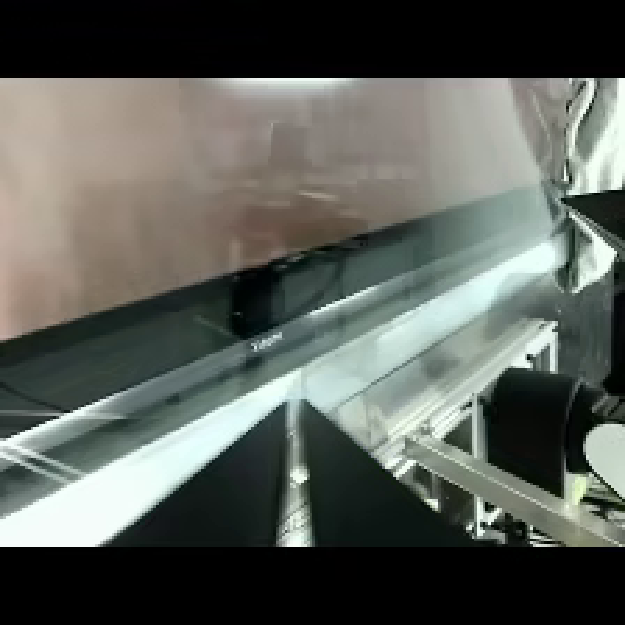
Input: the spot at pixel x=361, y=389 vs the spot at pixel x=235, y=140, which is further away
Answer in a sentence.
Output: The spot at pixel x=361, y=389 is farther.
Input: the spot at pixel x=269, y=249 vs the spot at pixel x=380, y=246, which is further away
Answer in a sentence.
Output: The spot at pixel x=380, y=246 is farther.
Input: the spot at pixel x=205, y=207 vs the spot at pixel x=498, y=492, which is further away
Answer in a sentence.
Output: The spot at pixel x=498, y=492 is farther.
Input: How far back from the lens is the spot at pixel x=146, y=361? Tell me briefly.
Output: 32.9 centimeters, roughly.
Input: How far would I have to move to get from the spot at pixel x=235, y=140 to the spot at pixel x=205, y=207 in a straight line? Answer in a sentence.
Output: My estimate is 4.1 centimeters.
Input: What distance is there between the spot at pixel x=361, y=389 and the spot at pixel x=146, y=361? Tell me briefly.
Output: roughly 20.3 centimeters
